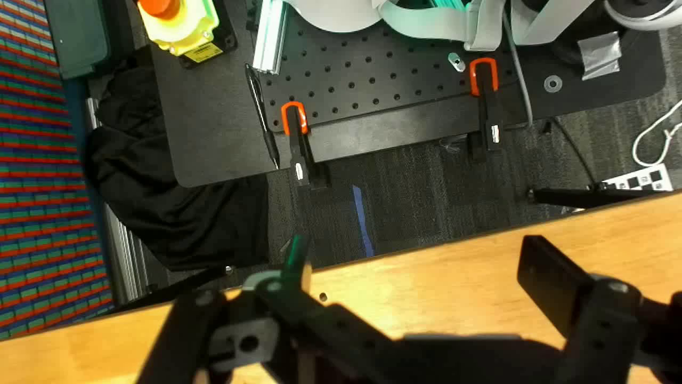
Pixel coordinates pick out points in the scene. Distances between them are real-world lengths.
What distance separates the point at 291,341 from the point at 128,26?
156.0cm

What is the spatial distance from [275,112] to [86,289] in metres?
1.071

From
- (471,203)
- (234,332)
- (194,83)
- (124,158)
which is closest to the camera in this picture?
(234,332)

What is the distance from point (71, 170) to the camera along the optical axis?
123.8 centimetres

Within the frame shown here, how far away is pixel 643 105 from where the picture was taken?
1.141m

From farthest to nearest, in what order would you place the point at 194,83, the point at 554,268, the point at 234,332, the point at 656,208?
the point at 194,83 > the point at 656,208 > the point at 554,268 > the point at 234,332

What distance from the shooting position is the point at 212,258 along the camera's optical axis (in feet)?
4.472

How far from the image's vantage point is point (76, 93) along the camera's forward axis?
52.01 inches

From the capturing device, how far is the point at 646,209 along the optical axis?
34.6cm

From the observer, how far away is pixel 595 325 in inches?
3.60

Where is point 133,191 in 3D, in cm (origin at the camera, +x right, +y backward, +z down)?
(-70.6, -132.1, -0.9)

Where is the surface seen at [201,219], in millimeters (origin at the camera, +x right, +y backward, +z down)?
(-486, -1343, 86)

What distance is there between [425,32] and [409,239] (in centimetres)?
90.5

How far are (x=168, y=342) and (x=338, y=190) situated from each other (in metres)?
1.228

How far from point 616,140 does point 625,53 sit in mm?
878

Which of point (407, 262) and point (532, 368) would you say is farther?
point (407, 262)

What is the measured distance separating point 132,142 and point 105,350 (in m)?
1.059

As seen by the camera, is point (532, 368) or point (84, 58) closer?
point (532, 368)

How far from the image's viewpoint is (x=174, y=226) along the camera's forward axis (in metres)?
1.356

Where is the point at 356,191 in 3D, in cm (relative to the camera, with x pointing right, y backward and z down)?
(4.5, -130.5, -1.1)

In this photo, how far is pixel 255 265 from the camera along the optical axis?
4.510 ft

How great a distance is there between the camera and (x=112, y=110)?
1.335 m

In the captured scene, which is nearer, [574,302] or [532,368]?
[532,368]
